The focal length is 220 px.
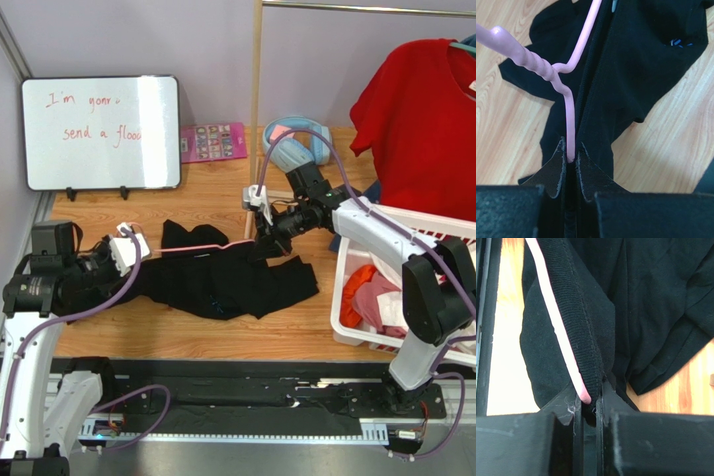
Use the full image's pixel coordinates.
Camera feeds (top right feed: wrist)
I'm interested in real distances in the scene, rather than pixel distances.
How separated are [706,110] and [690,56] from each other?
0.080 metres

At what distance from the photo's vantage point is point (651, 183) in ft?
1.044

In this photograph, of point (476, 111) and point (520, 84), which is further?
point (476, 111)

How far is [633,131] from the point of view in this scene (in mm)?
328

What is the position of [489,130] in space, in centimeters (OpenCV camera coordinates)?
(-19.4, 2.1, 37.8)

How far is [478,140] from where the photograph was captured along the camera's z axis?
1.252 feet

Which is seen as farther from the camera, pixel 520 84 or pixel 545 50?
pixel 520 84

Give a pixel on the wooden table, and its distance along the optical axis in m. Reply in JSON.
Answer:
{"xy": [483, 124], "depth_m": 0.382}

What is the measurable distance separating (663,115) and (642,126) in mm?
33

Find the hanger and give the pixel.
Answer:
(570, 114)

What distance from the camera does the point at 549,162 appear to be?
0.104 metres

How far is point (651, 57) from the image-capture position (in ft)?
0.880

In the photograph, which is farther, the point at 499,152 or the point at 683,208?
the point at 499,152

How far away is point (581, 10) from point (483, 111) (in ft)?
0.819

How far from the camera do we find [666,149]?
0.318 m

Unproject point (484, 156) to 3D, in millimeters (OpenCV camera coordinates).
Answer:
(-206, 70, 377)

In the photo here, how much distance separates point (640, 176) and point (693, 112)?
118 mm

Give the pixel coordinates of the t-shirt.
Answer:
(637, 59)

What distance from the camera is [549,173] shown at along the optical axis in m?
0.088

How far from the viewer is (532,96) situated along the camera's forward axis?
0.366 m
